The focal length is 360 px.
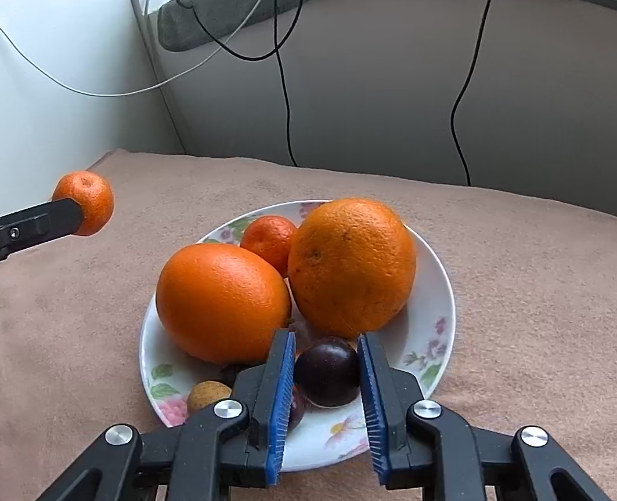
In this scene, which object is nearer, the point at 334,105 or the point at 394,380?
the point at 394,380

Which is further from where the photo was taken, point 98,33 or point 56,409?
point 98,33

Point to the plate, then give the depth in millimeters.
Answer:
[439, 302], 176 millimeters

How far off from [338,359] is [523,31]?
0.361 meters

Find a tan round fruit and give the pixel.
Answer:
(208, 395)

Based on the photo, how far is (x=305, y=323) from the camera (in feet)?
0.684

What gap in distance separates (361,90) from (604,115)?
0.290 meters

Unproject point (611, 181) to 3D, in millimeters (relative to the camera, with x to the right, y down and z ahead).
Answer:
(361, -84, 308)

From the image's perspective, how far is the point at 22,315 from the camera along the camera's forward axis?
0.270m

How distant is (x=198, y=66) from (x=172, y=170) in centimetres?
20.4

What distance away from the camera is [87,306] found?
0.266 metres

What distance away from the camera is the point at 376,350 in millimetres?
105

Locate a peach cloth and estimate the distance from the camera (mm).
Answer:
(581, 326), 170 mm

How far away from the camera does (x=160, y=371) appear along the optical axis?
0.180 m

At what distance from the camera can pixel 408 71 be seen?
0.353 meters

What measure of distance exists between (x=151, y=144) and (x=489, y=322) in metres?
0.593

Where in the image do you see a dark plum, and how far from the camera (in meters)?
[327,370], 0.113 meters

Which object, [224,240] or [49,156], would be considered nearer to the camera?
[224,240]

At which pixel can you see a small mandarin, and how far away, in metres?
(269,242), 0.213 metres

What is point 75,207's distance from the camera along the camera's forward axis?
0.505 feet

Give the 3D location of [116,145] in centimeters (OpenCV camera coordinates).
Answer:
(-31.6, -17.1, 50.9)

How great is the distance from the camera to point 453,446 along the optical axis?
0.063 m
